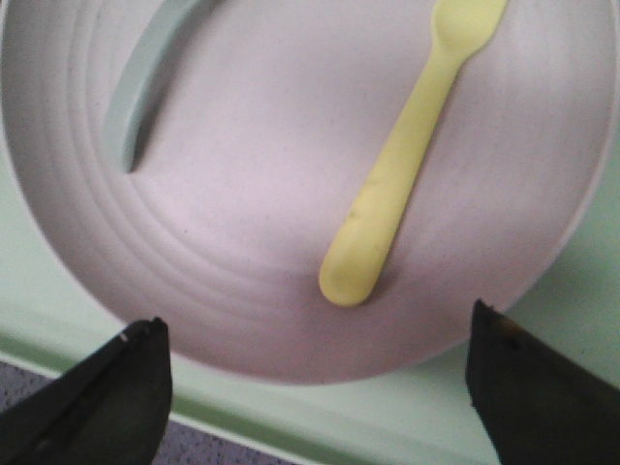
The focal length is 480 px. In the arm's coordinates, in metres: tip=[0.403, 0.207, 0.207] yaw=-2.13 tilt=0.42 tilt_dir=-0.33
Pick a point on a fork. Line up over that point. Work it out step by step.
Fork: pixel (408, 160)
Where the gripper would land: (335, 310)
Error right in the picture ≈ 0.030 m
Error up in the picture ≈ 0.058 m
Picture right, in the arm's axes = (cos(yaw), sin(yaw)) = (cos(-2.13), sin(-2.13)) = (-0.531, -0.848)
Picture up, in the arm's axes = (-sin(yaw), cos(yaw)) = (0.848, -0.531)
Move = error right × picture right + error up × picture up = 0.030 × (-0.531, -0.848) + 0.058 × (0.848, -0.531) = (0.033, -0.056) m
Goal = tip + move = (0.403, 0.207) + (0.033, -0.056) = (0.436, 0.151) m
Length of the move = √(0.033² + (-0.056)²) = 0.065 m
Lined up before moving (within 0.02 m)? 0.065 ≥ 0.02, so no
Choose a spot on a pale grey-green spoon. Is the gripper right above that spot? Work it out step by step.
Pale grey-green spoon: pixel (145, 83)
Where the gripper would land: (335, 310)
Error right in the picture ≈ -0.076 m
Error up in the picture ≈ 0.094 m
Picture right, in the arm's axes = (cos(yaw), sin(yaw)) = (cos(-2.13), sin(-2.13)) = (-0.531, -0.848)
Picture up, in the arm's axes = (-sin(yaw), cos(yaw)) = (0.848, -0.531)
Move = error right × picture right + error up × picture up = -0.076 × (-0.531, -0.848) + 0.094 × (0.848, -0.531) = (0.120, 0.015) m
Goal = tip + move = (0.403, 0.207) + (0.120, 0.015) = (0.523, 0.222) m
Length of the move = √(0.120² + 0.015²) = 0.121 m
Lined up (within 0.02 m)? 0.121 ≥ 0.02, so no
